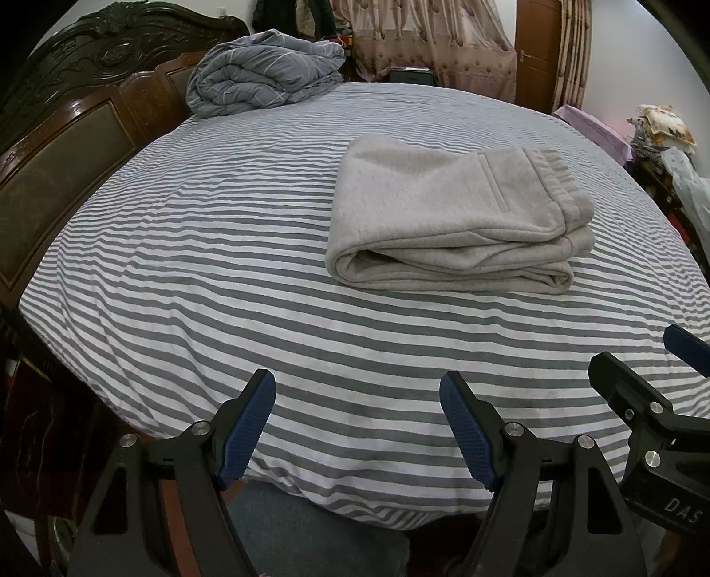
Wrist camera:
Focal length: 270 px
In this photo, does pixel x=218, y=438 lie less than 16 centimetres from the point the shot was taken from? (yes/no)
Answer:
yes
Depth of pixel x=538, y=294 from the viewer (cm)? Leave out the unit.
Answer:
23.1
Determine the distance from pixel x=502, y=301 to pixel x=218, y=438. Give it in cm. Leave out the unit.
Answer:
24.6
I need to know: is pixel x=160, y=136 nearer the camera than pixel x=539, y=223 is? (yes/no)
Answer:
no
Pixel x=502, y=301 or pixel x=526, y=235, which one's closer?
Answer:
pixel x=526, y=235
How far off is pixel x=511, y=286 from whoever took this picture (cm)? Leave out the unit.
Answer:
23.6
